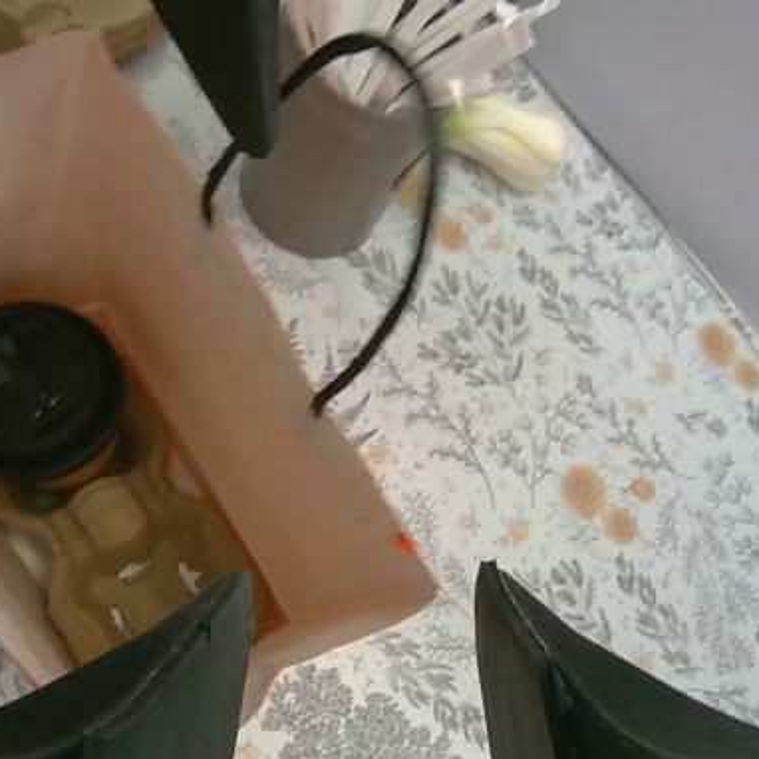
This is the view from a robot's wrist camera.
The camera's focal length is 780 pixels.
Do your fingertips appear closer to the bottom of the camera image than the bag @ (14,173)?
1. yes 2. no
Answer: 1
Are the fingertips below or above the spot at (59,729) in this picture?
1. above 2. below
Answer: 1
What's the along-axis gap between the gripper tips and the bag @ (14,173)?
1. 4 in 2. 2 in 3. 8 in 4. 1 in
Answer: 3
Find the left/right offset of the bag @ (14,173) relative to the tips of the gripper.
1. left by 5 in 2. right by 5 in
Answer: 1
